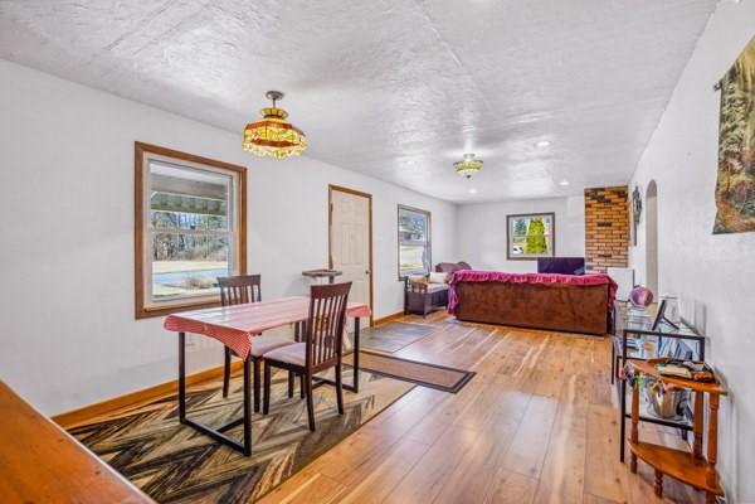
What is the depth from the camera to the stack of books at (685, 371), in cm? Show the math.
Opposite edges: (654, 365), (714, 374)
True size parallel to the image plane ≈ 28.3 cm
Size in the image = √((714 - 654)² + (374 - 365)²) = 61 px
Focal length ≈ 350 px
Depth = focal length · true size / size in the image = 350 · 28.3 / 61 = 162.4 cm
